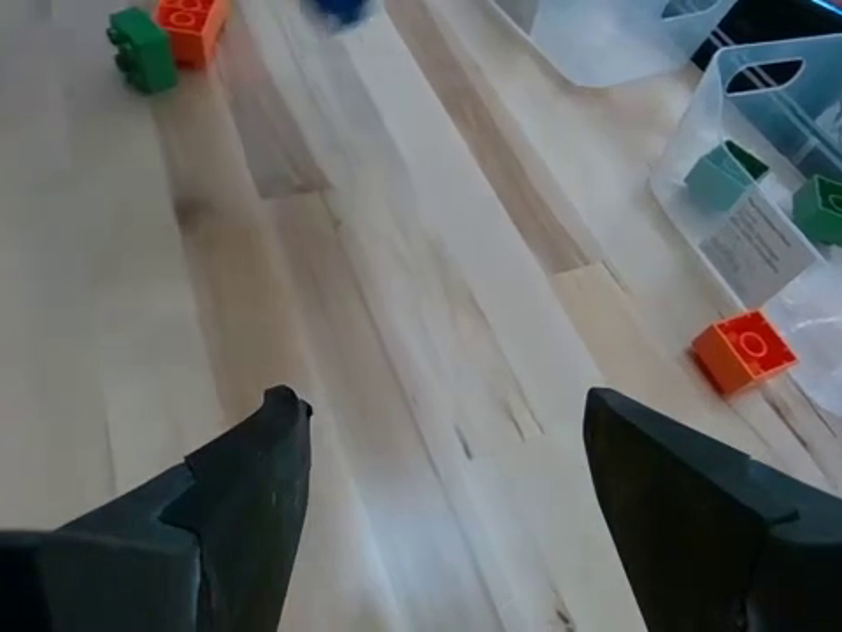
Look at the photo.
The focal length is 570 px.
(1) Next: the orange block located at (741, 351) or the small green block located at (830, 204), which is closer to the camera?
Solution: the orange block
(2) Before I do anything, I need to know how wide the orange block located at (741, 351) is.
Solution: 40 mm
